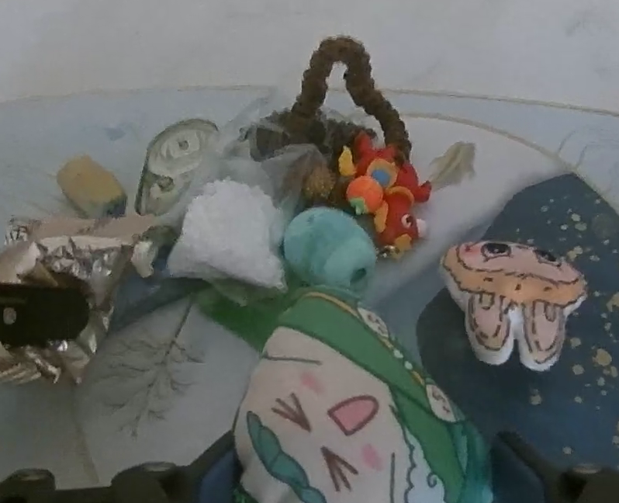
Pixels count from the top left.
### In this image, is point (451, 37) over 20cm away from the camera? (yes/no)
yes

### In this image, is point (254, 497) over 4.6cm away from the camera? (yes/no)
yes

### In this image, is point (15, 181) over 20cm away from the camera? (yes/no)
yes

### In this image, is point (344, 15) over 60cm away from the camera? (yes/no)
no

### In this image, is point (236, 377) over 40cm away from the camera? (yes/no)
no

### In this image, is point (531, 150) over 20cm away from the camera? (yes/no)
yes

